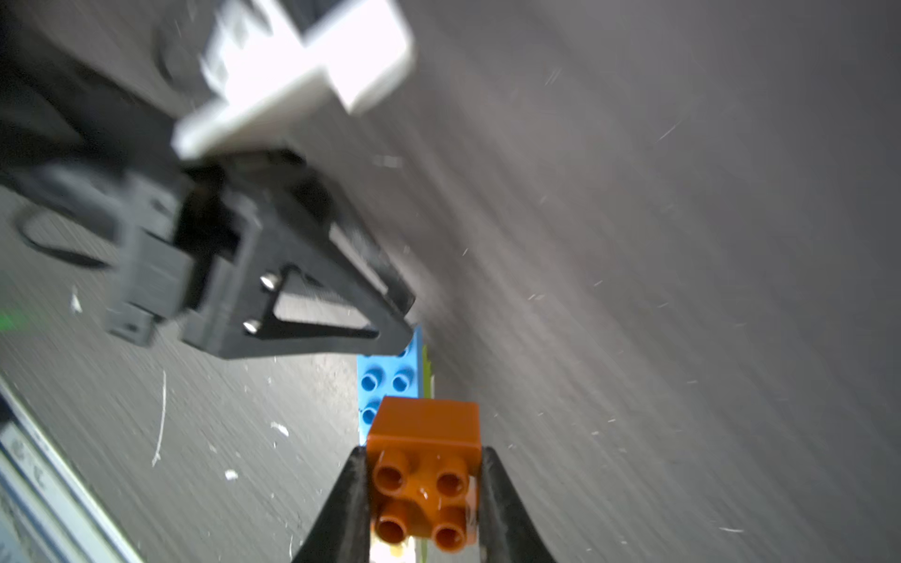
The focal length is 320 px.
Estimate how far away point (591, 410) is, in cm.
22.3
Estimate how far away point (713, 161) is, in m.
0.20
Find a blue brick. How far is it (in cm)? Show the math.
Position in the image: (386, 374)
Endpoints: (357, 386), (423, 384)
Apparent size = √((423 - 357)² + (386 - 384)²) = 66 px
Physical size ≈ 3.2 cm
Depth = focal length × physical size / apparent size = 320 × 3.2 / 66 = 15.5 cm
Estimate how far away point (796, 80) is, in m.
0.20
